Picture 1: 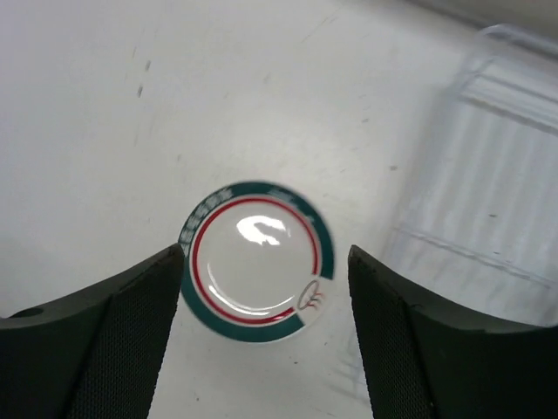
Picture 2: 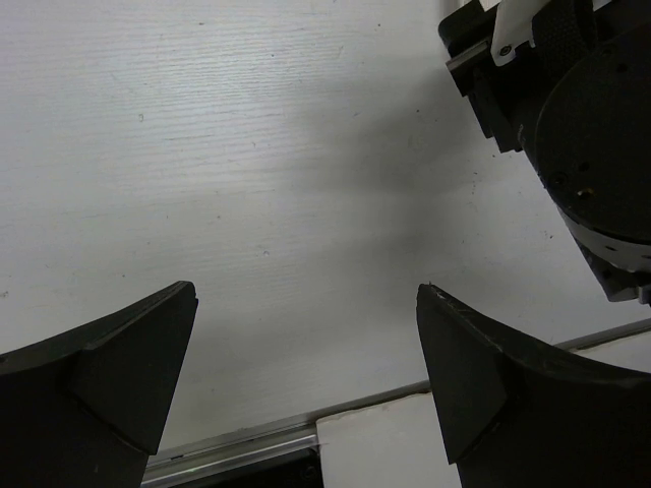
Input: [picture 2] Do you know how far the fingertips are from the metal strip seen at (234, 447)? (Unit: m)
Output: 0.220 m
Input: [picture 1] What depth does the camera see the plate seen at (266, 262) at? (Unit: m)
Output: 0.448 m
